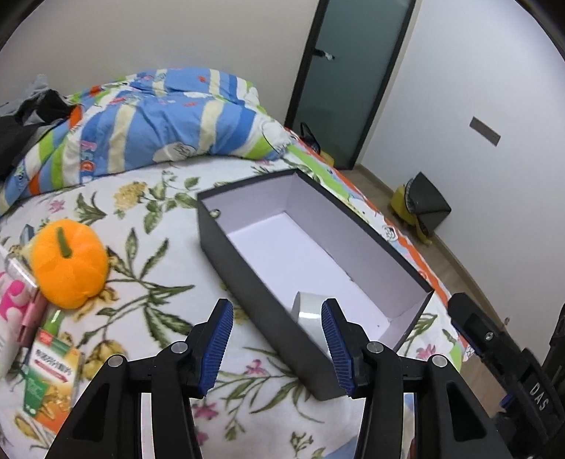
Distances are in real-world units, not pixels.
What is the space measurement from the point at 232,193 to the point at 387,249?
0.259 m

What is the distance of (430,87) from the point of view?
48.31 inches

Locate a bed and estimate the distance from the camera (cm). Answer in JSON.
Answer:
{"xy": [140, 259], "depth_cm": 32.9}

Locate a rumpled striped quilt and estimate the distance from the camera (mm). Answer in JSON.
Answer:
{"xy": [140, 129], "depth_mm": 442}

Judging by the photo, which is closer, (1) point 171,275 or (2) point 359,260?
(1) point 171,275

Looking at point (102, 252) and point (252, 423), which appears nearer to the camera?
point (252, 423)

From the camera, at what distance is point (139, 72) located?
732mm

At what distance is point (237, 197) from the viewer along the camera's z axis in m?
0.370

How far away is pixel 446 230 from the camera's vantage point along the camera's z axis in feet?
4.721

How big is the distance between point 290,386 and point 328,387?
2.74 inches

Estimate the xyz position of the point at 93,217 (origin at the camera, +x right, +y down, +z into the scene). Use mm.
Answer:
(-408, -35, 364)

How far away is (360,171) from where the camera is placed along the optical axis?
207.2cm

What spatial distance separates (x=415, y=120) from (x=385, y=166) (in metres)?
0.515

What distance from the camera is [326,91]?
1345 millimetres

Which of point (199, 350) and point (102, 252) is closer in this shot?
point (199, 350)

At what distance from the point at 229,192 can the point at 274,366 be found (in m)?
0.267

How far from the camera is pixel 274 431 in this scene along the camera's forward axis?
19.5 cm

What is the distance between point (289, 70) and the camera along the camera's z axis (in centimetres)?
113.2

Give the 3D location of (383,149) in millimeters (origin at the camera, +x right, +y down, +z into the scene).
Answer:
(893, -727, 1799)
